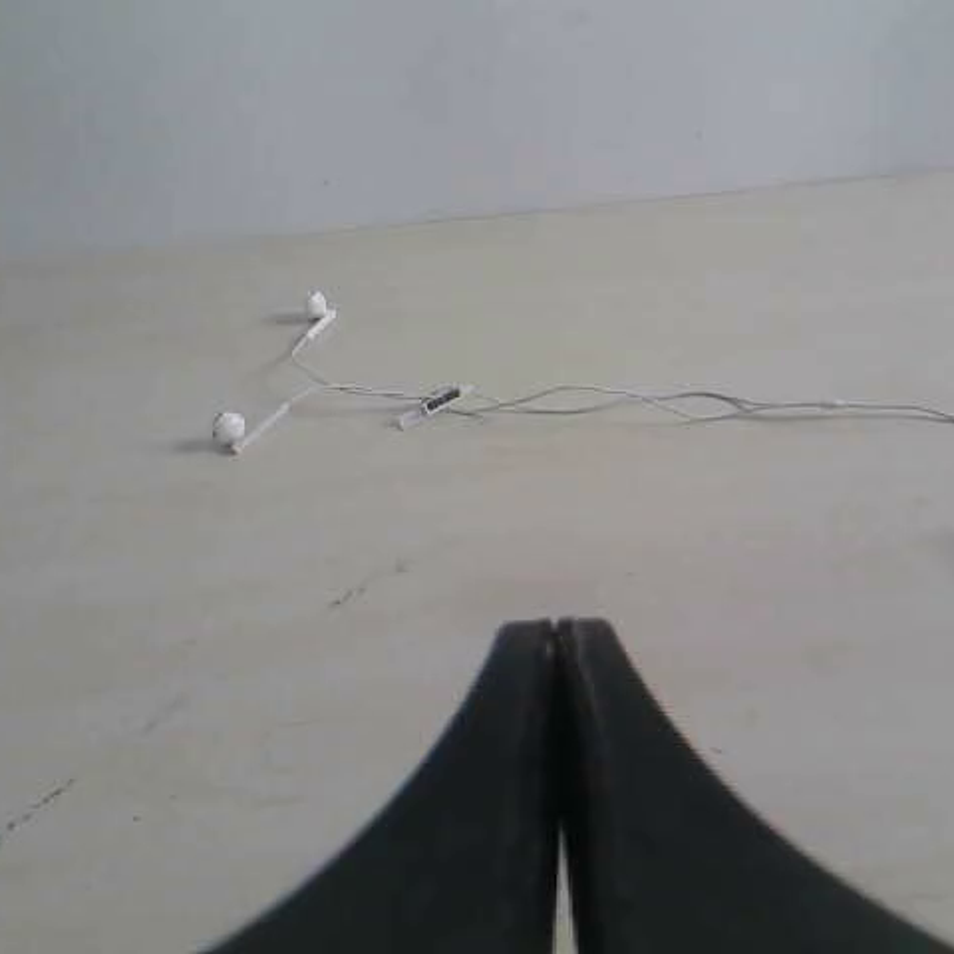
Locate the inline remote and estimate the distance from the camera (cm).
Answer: (436, 402), 49 centimetres
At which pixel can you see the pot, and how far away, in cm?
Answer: no pot in view
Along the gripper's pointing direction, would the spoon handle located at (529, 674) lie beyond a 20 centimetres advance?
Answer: spoon handle not visible
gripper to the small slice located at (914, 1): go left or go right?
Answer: not found
